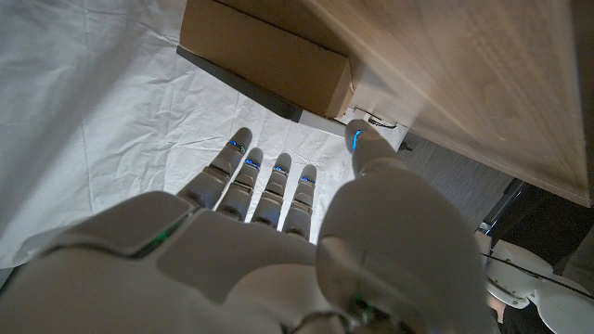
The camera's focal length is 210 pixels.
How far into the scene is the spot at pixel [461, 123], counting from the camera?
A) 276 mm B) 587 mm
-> A
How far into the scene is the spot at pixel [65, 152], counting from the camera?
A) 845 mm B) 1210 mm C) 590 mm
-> C
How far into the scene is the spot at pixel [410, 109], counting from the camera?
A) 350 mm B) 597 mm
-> A
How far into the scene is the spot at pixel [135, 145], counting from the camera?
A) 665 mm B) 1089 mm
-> A
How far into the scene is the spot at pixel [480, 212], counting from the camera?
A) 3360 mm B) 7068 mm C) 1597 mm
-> C
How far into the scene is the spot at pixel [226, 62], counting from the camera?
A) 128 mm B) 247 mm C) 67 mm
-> B
